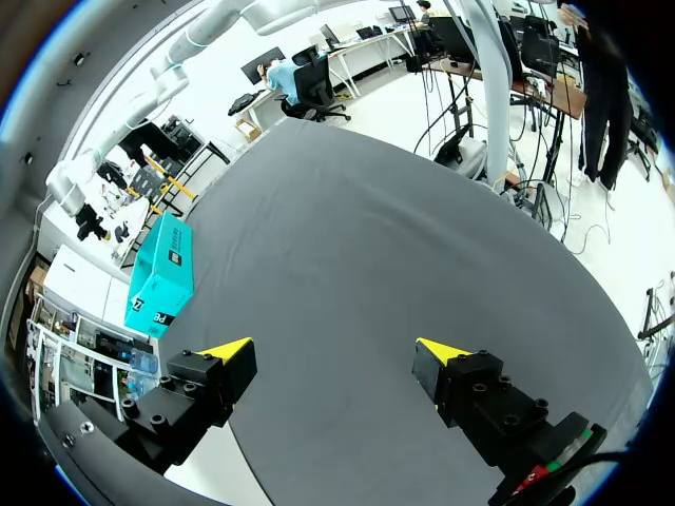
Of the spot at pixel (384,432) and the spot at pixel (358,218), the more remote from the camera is the spot at pixel (358,218).
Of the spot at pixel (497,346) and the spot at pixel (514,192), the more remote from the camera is the spot at pixel (514,192).
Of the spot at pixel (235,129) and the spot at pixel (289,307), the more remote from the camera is the spot at pixel (235,129).
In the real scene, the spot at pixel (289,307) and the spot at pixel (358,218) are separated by 0.210 m, point to point.
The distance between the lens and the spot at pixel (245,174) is 0.800 m.
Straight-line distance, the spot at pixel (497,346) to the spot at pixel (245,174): 0.935 m.
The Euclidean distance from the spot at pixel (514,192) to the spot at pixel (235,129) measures 3.291 m.
